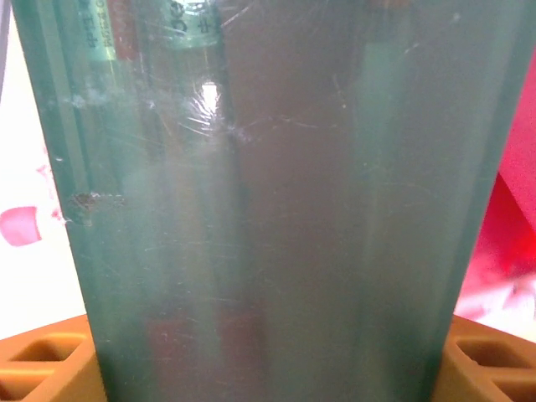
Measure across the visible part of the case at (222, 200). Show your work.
True span ≈ 7.3 cm
Edges: (59, 200), (487, 200)
Span in pixels = 487 - 59 = 428 px
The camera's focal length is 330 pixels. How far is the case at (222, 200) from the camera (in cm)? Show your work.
Distance = focal length * true span / span in pixels = 330 * 7.3 / 428 = 5.6 cm
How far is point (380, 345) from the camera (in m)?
0.062
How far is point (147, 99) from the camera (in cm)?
4.9
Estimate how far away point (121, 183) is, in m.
0.054
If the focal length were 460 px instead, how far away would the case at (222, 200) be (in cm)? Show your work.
Distance = focal length * true span / span in pixels = 460 * 7.3 / 428 = 7.8 cm
